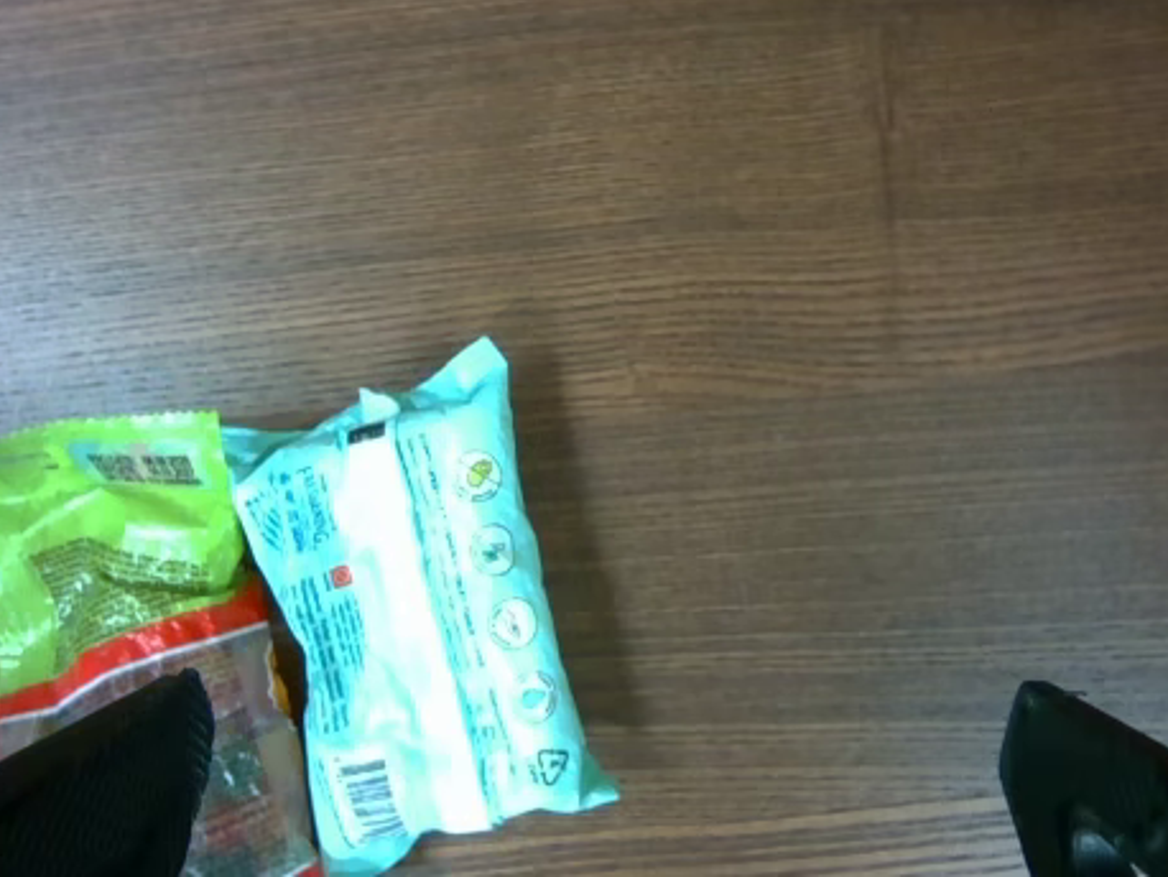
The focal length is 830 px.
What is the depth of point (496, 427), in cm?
20.9
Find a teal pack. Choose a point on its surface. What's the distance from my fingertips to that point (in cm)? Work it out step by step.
Where the fingertips would meet: at (605, 719), depth ≈ 9.5 cm
Teal pack: at (378, 498), depth ≈ 20.7 cm
Forward = object depth - fingertip depth = 20.7 - 9.5 = 11.2 cm
Right of the fingertips ≈ -5.7 cm
Down from the fingertips ≈ -1.4 cm
Straight-line distance = sqrt(forward^2 + right^2 + down^2) = sqrt(11.2^2 + (-5.7)^2 + (-1.4)^2) = 12.6 cm
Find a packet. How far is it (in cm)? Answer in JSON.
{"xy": [21, 579], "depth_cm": 22.5}
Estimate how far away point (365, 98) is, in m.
0.24
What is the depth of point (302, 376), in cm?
23.7
